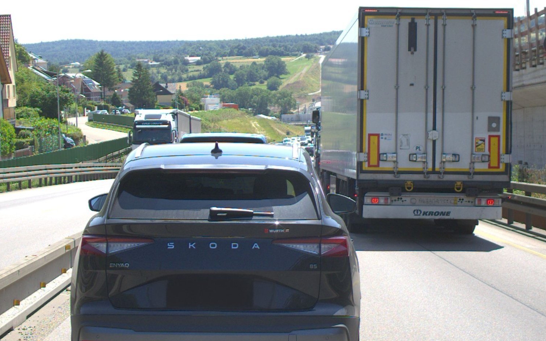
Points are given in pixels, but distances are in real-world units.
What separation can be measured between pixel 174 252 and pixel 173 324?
0.40m

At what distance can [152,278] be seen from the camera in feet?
22.7

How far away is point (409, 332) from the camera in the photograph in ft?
36.1

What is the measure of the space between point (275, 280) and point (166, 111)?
221 feet

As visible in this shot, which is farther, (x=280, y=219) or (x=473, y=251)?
(x=473, y=251)

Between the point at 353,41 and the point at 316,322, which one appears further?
the point at 353,41

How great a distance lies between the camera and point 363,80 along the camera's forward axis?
2230cm

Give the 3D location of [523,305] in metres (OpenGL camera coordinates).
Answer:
(2.59, -1.38, -12.97)

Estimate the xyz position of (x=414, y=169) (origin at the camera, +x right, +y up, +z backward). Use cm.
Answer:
(233, 1, -2067)

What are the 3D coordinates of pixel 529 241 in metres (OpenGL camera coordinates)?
(4.55, -1.25, -22.28)

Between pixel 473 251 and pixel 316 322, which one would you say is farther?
pixel 473 251

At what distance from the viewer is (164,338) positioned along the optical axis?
23.0 ft

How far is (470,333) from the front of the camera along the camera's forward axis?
11.0 metres

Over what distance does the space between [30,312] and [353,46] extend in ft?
50.6

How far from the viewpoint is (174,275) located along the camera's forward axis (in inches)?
272

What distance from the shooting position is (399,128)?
20.7 metres

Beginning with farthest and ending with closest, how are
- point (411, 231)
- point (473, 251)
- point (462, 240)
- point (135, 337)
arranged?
point (411, 231), point (462, 240), point (473, 251), point (135, 337)

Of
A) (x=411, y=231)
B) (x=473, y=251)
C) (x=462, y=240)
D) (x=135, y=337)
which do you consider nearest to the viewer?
(x=135, y=337)

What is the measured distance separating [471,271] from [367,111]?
491cm

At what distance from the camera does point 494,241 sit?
73.3ft

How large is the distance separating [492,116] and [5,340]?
12.4 m

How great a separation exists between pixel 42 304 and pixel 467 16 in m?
11.0

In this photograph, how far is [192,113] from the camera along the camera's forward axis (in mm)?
74374
